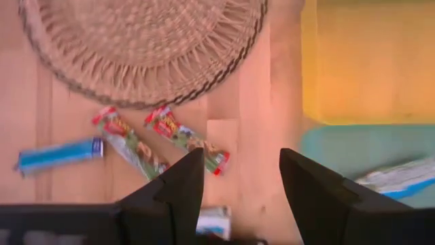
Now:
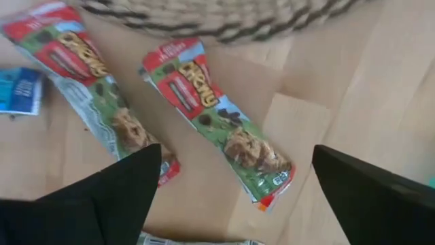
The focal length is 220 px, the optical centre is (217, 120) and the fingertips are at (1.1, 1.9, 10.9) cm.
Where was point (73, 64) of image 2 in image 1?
[117, 128]
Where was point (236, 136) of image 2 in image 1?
[190, 141]
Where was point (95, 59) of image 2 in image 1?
[125, 124]
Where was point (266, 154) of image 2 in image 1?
[208, 147]
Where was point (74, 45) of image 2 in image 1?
[116, 121]
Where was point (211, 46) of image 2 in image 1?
[173, 107]
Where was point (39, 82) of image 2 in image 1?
[102, 142]
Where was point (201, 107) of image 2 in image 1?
[172, 132]
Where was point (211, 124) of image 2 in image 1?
[178, 138]
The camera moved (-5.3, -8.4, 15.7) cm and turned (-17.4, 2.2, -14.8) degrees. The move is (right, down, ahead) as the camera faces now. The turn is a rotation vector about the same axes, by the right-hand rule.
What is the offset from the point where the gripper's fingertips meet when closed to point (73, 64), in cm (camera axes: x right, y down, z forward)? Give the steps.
Same point in image 1: (117, 128)
Lens distortion: small
Without the rotation = (117, 128) rotated by (17.4, -2.2, 14.8) degrees = (111, 30)
Parallax in x = 111 - 73 = 38 px
Pixels from centre = 111 - 217 = -106 px
Depth = (focal length × move right - pixels from centre × move ahead) / parallax = (220 × (-5.3) - (-106) × 15.7) / 38 = (-1166 - (-1664.2)) / 38 = 498.2 / 38 = 13.1 cm
Right of the camera = (x - centre x) × depth / focal length = (73 - 217) × 13.1 / 220 = -8.6 cm
Down from the camera = (y - centre y) × depth / focal length = (64 - 120) × 13.1 / 220 = -3.3 cm
From the fingertips = (right, down, depth) - fingertips = (-8.6, -3.3, 13.1) - (1.1, 1.9, 10.9) = (-9.7, -5.2, 2.2) cm
Between the fingers? no
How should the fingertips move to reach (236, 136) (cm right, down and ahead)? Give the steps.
Same point in image 1: (190, 141)
Lens distortion: small
Without the rotation = (190, 141) rotated by (17.4, -2.2, 14.8) degrees = (185, 65)
Parallax in y = 65 - 136 = -71 px
Pixels from centre = 65 - 120 = -55 px
Depth = (focal length × move down - pixels from centre × move ahead) / parallax = (220 × (-8.4) - (-55) × 15.7) / (-71) = (-1848 - (-863.5)) / (-71) = -984.5 / (-71) = 13.9 cm
Right of the camera = (x - centre x) × depth / focal length = (236 - 217) × 13.9 / 220 = 1.2 cm
Down from the camera = (y - centre y) × depth / focal length = (136 - 120) × 13.9 / 220 = 1.0 cm
From the fingertips = (right, down, depth) - fingertips = (1.2, 1.0, 13.9) - (1.1, 1.9, 10.9) = (0.1, -0.9, 3.0) cm
Between the fingers? no
